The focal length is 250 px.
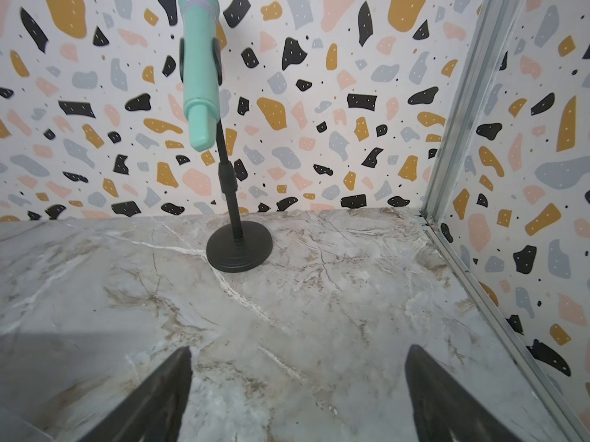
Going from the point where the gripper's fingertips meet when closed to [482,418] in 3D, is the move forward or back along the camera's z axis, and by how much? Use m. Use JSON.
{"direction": "back", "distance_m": 0.033}

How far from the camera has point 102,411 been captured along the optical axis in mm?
260

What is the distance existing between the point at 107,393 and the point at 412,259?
0.441 metres

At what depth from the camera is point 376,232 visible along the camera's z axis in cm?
47.2

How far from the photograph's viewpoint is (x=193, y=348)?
309 millimetres

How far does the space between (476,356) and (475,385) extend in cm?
3.4

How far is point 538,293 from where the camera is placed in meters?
0.326

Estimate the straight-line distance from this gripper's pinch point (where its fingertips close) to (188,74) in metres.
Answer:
0.242

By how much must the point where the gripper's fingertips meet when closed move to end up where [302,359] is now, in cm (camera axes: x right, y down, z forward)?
(0.9, 10.4, 19.9)

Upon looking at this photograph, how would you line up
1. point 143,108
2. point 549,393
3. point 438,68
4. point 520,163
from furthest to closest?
point 143,108
point 438,68
point 520,163
point 549,393

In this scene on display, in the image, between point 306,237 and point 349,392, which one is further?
point 306,237

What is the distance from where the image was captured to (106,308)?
0.357 m

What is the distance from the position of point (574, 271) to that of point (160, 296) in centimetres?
53.6

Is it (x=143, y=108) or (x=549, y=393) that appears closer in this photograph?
(x=549, y=393)

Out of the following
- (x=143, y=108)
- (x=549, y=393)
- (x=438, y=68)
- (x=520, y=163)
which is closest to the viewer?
(x=549, y=393)

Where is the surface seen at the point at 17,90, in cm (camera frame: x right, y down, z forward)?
(-46.5, -20.6, 42.5)

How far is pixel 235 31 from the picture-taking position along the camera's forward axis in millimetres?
384

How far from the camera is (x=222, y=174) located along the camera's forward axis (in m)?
0.356

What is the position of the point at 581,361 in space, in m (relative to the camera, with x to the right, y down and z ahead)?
(0.328, 0.150, 0.276)

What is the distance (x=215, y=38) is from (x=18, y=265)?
1.594 feet

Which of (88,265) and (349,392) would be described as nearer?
(349,392)

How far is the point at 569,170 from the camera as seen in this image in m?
0.288

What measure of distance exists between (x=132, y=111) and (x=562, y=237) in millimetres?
668

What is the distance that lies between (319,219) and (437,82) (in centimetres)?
31.0

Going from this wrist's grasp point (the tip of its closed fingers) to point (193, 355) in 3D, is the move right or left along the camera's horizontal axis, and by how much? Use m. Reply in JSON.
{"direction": "left", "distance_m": 0.123}

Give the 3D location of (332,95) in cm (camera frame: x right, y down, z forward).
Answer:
(6.7, -20.7, 43.5)

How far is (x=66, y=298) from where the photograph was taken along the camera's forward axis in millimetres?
373
